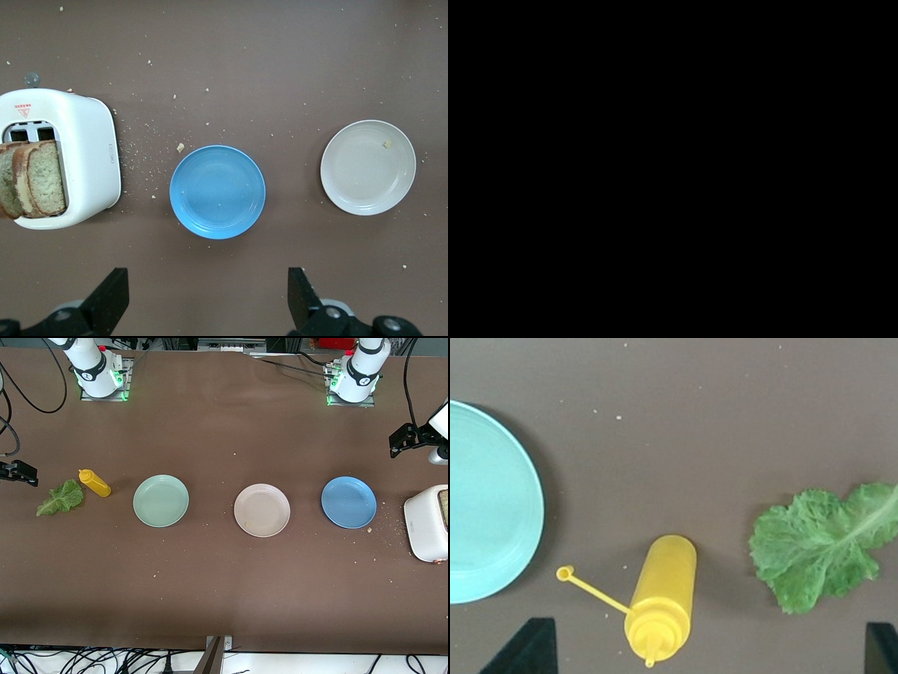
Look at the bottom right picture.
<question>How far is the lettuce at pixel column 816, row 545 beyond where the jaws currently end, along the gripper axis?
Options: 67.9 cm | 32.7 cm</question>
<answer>32.7 cm</answer>
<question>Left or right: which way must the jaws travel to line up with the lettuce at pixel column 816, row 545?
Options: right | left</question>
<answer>right</answer>
